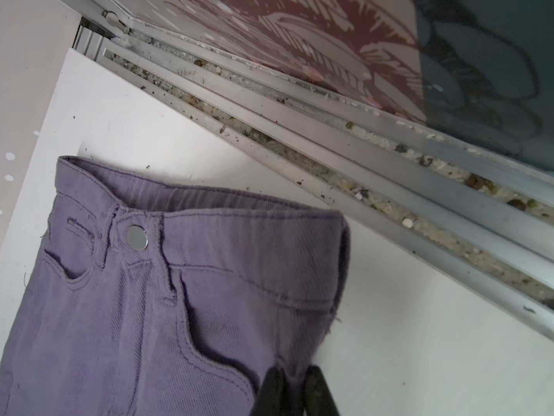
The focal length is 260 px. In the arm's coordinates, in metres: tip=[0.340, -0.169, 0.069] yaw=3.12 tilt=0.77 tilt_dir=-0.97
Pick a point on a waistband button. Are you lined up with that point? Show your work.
Waistband button: pixel (137, 237)
Spot straight below the gripper: (340, 340)
Offset right in the image ≈ -0.136 m
Offset up in the image ≈ 0.057 m
Image right, in the arm's axes = (cos(yaw), sin(yaw)) = (cos(3.12), sin(3.12)) = (-1.000, 0.022)
Image up, in the arm's axes = (-sin(yaw), cos(yaw)) = (-0.022, -1.000)
Move = offset right * image right + offset up * image up = -0.136 * (-1.000, 0.022) + 0.057 * (-0.022, -1.000) = (0.135, -0.060) m
New position = tip + move = (0.340, -0.169) + (0.135, -0.060) = (0.475, -0.229) m
Distance to move = sqrt(0.135^2 + (-0.060)^2) = 0.148 m
Lined up (within 0.02 m)? 0.148 >= 0.02, so no
